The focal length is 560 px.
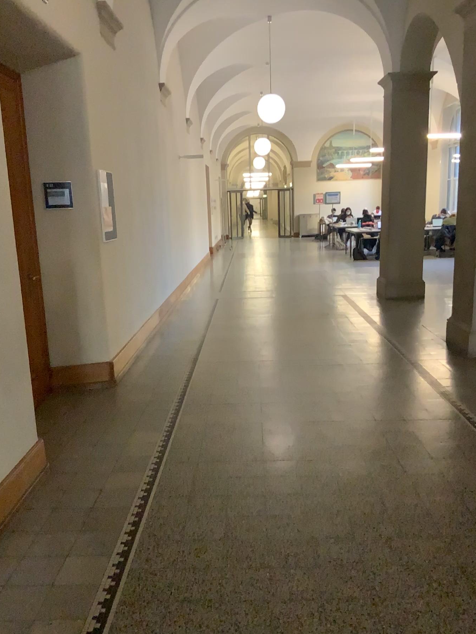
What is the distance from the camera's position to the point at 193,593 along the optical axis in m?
2.25

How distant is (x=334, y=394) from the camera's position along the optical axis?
446 cm

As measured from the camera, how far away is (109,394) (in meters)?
4.61

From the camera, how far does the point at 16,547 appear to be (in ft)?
8.43

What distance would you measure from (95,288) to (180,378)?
3.47ft

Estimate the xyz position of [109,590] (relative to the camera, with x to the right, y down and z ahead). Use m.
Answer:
(-0.52, 1.11, 2.28)

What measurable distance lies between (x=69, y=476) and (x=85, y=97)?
2.92 metres

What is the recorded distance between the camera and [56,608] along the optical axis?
218 centimetres

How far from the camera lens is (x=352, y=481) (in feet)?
10.1

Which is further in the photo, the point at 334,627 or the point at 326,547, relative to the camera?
the point at 326,547

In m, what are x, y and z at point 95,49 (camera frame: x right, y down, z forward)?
(-1.20, -2.25, 4.76)

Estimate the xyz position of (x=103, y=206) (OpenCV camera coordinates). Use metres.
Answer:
(-1.13, -0.93, 4.75)

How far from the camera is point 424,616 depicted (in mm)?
2085

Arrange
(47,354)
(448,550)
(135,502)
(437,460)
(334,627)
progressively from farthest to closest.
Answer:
(47,354) > (437,460) > (135,502) > (448,550) > (334,627)

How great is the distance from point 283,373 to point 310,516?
2271mm

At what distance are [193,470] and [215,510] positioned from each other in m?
0.46

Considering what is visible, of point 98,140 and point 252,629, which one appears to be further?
point 98,140

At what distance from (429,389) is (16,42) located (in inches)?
151

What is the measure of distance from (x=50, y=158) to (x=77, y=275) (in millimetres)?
949

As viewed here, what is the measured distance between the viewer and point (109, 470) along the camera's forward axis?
3.29 metres

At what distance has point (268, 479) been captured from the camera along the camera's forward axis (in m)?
3.15

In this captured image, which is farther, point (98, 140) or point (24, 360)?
point (98, 140)

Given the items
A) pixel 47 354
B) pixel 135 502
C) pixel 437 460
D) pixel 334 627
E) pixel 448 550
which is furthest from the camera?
pixel 47 354
